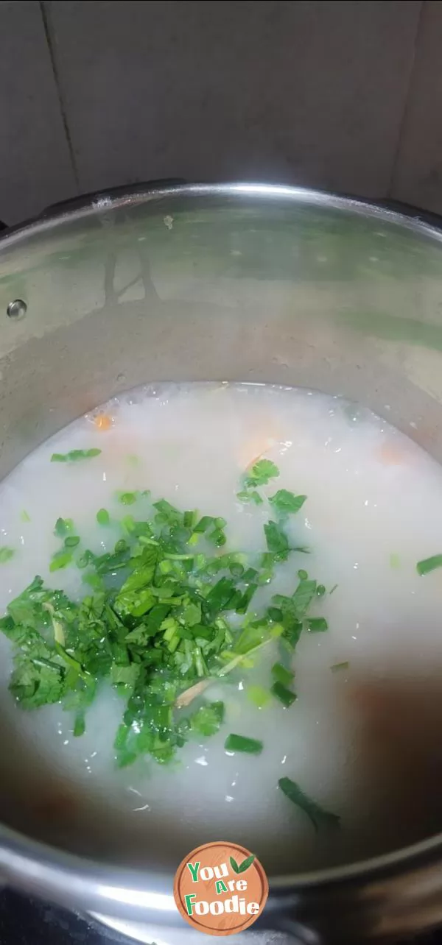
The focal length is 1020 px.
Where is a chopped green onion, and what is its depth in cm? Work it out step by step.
Pixel: (308, 804)
Opposite edges: (279, 779), (338, 826)
Span in pixels = √((338 - 279)² + (826 - 779)²) = 75 px
Real span ≈ 3.0 cm
Distance from the camera = focal length · real span / span in pixels = 1020 · 3.0 / 75 = 40.8 cm
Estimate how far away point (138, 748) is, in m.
0.419
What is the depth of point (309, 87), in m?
0.526
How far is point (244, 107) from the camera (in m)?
0.534
